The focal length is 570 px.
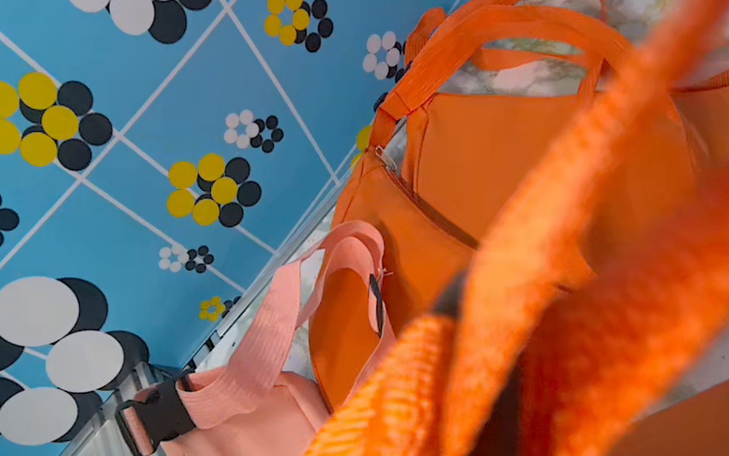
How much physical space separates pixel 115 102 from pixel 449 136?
0.989 ft

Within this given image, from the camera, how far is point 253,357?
41.3 cm

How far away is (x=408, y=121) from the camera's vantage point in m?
0.569

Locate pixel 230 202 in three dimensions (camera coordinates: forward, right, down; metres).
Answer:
(0.618, -0.146, -0.022)

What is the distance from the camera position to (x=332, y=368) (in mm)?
456

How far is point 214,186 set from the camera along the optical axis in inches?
23.73

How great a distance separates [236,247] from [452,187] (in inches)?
10.61

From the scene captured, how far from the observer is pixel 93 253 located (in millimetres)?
558

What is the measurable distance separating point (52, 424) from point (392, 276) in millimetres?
437

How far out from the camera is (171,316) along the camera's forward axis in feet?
2.077

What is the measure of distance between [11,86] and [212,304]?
289 millimetres

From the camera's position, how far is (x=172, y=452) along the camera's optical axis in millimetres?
432

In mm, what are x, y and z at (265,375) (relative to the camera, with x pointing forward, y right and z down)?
(410, -73, 104)

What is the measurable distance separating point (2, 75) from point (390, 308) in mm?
363

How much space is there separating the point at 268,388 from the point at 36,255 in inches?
11.34

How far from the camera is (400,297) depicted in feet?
1.502

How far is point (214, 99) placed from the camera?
569 mm

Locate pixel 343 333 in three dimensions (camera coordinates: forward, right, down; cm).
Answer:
(46.6, -1.7, 8.4)
